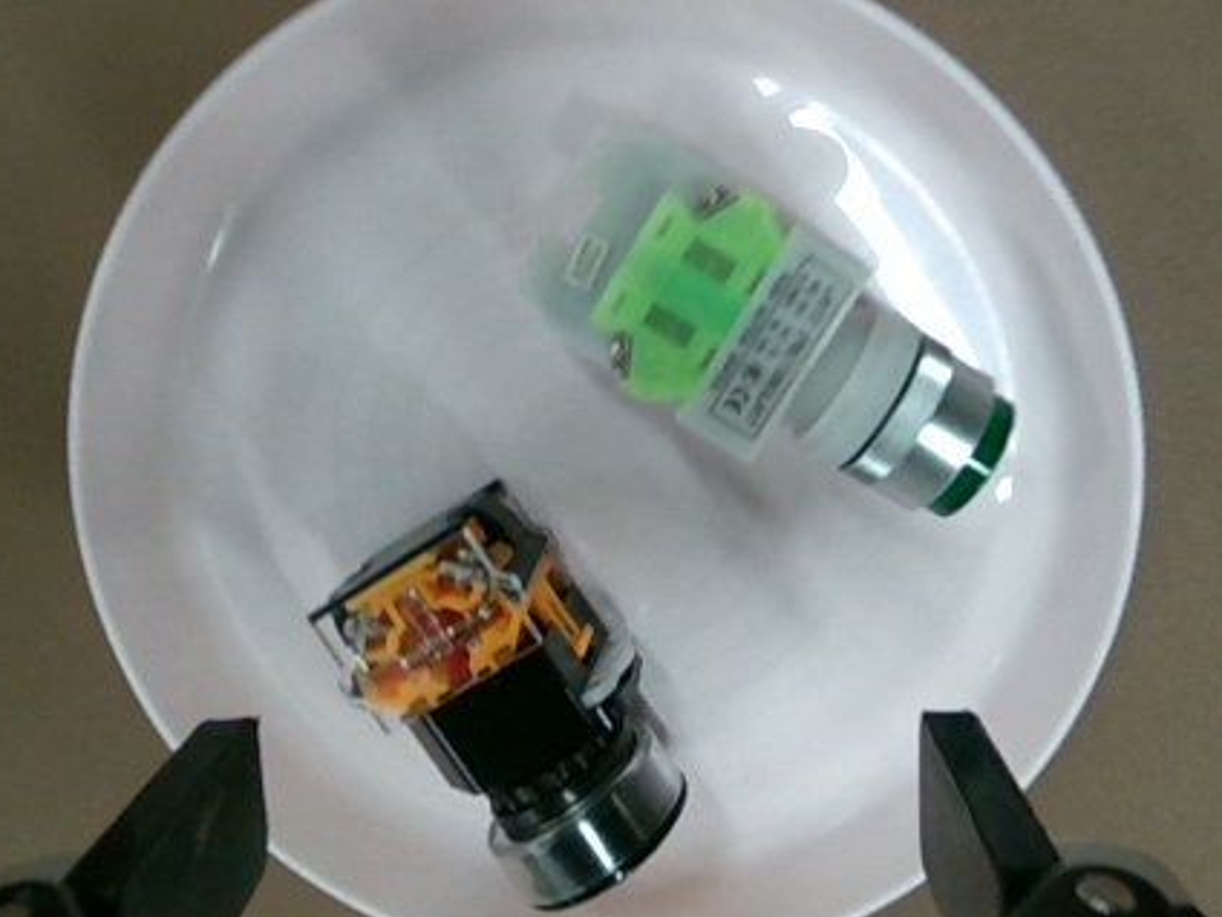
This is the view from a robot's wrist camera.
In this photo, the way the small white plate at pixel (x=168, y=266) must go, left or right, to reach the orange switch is right.
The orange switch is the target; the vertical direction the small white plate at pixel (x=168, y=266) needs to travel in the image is down.
